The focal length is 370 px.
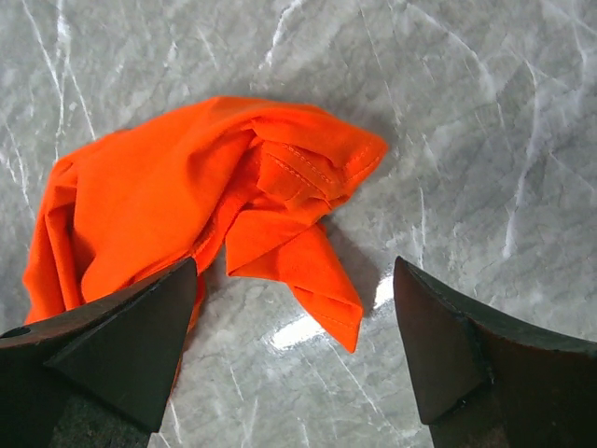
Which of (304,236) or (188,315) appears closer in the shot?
(188,315)

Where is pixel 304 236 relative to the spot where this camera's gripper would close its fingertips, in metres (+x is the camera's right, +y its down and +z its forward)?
(0.004, -0.010, 0.064)

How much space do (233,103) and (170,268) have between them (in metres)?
0.109

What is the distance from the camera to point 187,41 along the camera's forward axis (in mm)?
236

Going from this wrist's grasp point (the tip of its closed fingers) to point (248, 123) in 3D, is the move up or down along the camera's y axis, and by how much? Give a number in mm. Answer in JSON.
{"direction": "up", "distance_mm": 67}

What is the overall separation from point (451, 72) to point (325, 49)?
70 millimetres

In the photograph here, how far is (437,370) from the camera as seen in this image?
0.317 ft

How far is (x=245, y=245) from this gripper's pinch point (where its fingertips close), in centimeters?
6.6

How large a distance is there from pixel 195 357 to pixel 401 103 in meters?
0.242

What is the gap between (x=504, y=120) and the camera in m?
0.180

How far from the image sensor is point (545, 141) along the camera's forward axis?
0.577 feet

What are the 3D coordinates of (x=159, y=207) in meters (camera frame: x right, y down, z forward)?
(-0.087, -0.009, 0.215)

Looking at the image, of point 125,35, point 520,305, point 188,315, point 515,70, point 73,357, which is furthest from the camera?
point 125,35

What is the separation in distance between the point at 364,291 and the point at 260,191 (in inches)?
3.47

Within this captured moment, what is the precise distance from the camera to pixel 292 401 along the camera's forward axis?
0.266 meters

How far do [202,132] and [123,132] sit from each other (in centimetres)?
10.8

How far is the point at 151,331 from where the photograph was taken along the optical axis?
106mm

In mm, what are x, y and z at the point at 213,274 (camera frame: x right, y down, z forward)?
(-68, 38, 269)

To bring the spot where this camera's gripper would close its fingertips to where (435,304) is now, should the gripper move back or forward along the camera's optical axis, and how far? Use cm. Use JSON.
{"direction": "back", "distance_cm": 5.1}

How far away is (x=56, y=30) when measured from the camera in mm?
275

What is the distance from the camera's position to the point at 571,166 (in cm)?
17.4

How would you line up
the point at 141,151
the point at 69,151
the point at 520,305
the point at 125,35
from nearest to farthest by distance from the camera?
the point at 520,305 < the point at 141,151 < the point at 125,35 < the point at 69,151

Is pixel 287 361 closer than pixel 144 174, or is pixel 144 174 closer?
pixel 144 174

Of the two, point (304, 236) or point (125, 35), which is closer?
point (304, 236)

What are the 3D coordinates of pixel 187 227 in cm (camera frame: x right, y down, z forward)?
(-6.9, 0.3, 21.3)

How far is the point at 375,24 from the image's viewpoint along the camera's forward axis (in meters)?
0.193
